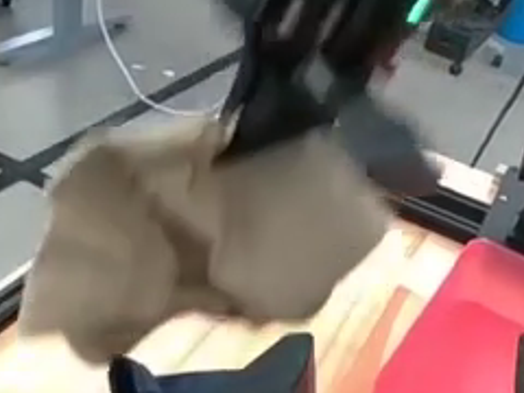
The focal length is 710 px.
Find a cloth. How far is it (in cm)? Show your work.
Location: (230, 239)
Opposite edges: (38, 253), (390, 215)
Size in the image = sqrt((390 - 38)^2 + (253 - 215)^2) = 354 px
Actual size: about 18.6 cm
Distance = focal length * actual size / size in the image = 710 * 18.6 / 354 = 37.3 cm
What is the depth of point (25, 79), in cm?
263.7
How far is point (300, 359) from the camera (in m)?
0.09
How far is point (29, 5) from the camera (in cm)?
312.5
